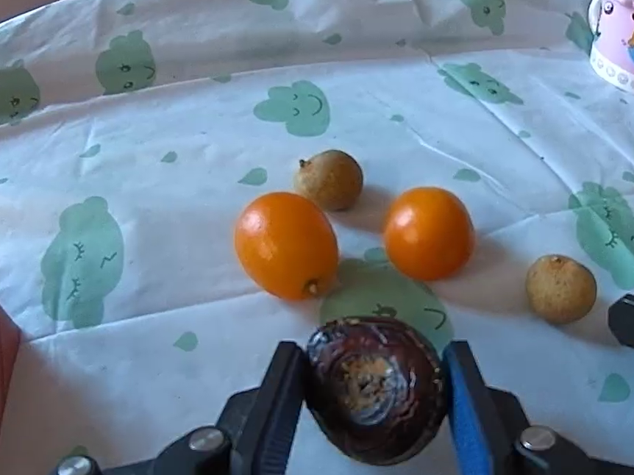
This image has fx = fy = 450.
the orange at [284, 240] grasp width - 3.5 centimeters
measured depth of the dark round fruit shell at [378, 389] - 10.6 centimeters
